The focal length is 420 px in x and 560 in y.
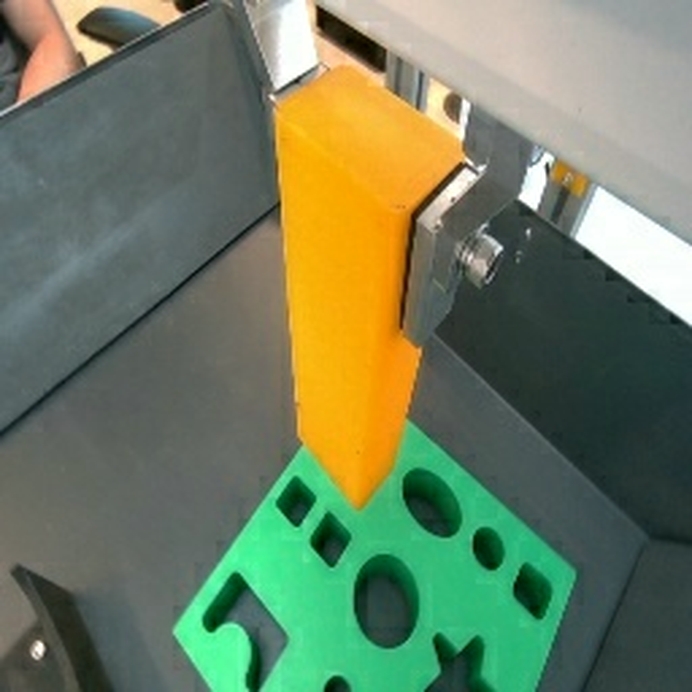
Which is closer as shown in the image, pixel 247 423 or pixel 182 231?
pixel 247 423

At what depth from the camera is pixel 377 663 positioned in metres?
0.315

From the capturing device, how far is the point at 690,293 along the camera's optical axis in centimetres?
52.8

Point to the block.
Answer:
[347, 301]

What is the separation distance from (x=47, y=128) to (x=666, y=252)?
776 millimetres

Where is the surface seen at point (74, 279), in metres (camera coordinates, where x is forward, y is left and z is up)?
(0.489, 0.308, 0.058)

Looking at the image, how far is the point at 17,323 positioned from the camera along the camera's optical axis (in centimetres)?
46.3

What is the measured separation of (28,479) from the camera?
436 millimetres

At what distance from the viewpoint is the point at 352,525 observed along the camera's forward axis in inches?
14.25

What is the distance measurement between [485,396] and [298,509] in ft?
0.740

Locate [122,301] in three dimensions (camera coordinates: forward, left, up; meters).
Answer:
(0.513, 0.263, 0.041)

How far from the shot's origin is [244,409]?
46.8cm

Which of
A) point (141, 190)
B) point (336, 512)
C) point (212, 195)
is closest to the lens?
point (336, 512)

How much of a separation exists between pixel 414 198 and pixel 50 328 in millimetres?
507

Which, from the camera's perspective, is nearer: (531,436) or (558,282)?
(558,282)

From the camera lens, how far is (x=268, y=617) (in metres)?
0.375

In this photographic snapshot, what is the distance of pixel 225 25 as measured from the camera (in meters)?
0.558

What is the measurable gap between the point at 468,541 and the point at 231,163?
1.506 ft
